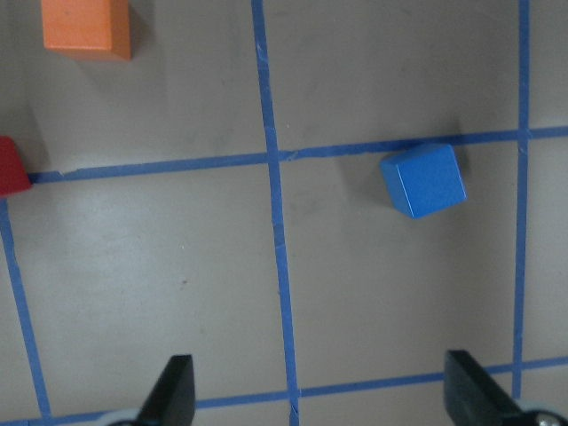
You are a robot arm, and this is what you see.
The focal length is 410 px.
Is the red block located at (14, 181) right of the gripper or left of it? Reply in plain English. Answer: Measured against the claw, the red block located at (14, 181) lies left.
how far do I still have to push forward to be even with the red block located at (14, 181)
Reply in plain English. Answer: Along where the gripper points, the separation between its tips and the red block located at (14, 181) is 193 mm.
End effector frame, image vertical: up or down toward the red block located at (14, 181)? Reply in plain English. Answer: Aiming the end effector at the red block located at (14, 181) requires, in the camera image, a move up.
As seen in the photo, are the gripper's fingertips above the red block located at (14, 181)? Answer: No.
